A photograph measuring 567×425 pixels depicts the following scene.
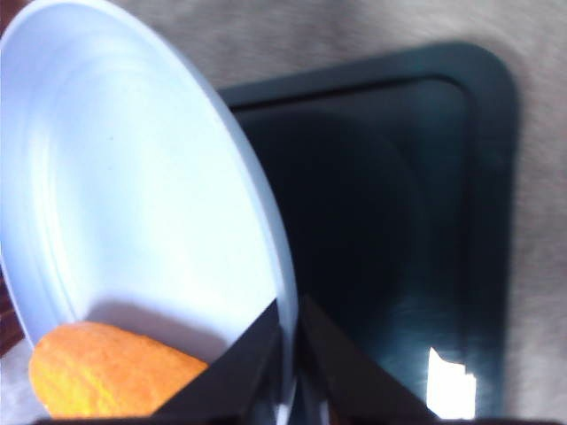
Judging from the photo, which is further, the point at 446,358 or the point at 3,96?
the point at 3,96

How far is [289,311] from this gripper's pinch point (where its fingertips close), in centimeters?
2.5

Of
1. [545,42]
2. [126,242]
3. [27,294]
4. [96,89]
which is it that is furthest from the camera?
[27,294]

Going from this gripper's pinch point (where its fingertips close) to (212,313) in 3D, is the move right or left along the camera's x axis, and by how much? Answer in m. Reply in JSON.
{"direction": "left", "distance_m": 0.031}

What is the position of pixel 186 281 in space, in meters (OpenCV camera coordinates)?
(-0.042, 0.028, 0.162)

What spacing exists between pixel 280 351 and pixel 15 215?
18.2 centimetres

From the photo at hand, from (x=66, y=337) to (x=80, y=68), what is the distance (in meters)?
0.116

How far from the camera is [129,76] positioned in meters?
0.145

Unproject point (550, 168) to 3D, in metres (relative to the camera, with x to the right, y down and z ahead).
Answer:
(0.079, -0.013, 0.123)

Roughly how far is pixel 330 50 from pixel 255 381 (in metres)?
0.138

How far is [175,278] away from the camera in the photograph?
0.165m

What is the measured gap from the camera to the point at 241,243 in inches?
5.44

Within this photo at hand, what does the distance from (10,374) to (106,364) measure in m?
0.263

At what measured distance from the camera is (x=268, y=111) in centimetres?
18.1

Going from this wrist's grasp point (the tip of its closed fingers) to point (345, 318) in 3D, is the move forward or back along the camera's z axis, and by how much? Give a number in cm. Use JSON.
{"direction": "forward", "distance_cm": 3.5}

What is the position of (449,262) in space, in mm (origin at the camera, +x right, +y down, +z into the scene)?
(54, 18, 137)

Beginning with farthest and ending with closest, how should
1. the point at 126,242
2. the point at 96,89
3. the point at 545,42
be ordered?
the point at 126,242 → the point at 96,89 → the point at 545,42

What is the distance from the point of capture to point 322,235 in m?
0.164

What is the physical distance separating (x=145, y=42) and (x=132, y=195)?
0.072m

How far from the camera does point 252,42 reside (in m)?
0.193

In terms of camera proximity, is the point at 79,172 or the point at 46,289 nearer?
the point at 79,172

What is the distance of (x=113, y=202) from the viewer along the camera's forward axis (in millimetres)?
183

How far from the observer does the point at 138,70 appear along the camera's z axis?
140 millimetres

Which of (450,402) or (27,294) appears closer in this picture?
(450,402)

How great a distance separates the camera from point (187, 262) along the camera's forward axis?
0.160 metres

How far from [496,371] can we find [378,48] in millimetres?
122

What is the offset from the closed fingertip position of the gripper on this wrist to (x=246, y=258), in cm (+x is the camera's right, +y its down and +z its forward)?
(-1.6, -1.3, 1.5)
